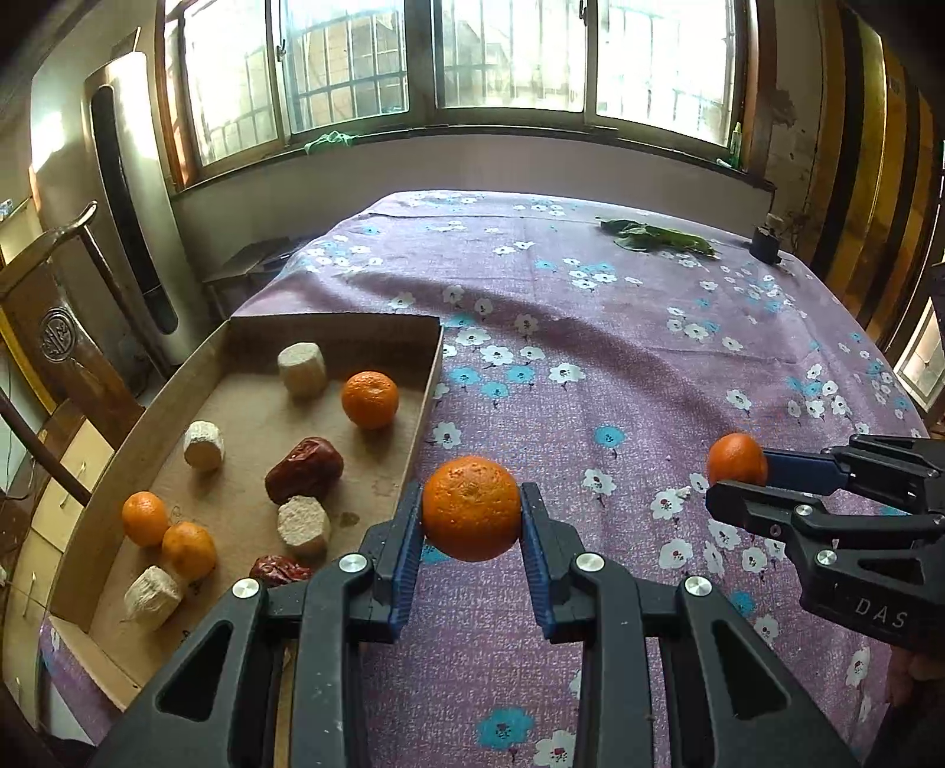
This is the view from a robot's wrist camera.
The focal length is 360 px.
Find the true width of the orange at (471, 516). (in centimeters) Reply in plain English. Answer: Edge to edge, the orange at (471, 516) spans 3.0 centimeters.
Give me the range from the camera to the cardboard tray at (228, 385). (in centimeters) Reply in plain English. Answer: Relative to the camera, the cardboard tray at (228, 385) sits at a depth of 26.0 centimeters.
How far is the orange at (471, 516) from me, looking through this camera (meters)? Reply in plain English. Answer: The orange at (471, 516) appears at a camera distance of 0.102 meters.
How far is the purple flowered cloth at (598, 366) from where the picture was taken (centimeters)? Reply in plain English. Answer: The purple flowered cloth at (598, 366) lies at roughly 27.4 centimeters from the camera.
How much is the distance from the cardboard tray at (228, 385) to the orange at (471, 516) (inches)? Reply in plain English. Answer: The distance from the cardboard tray at (228, 385) to the orange at (471, 516) is 10.4 inches.
